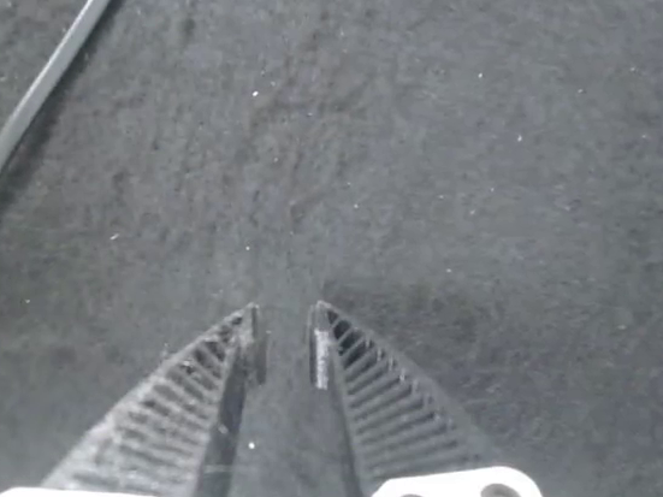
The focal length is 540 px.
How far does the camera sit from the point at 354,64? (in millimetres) The point at 354,64 sits 146mm from the camera.
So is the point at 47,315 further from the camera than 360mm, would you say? no
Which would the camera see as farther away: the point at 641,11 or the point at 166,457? Between the point at 641,11 and the point at 166,457, the more distant from the lens is the point at 641,11.
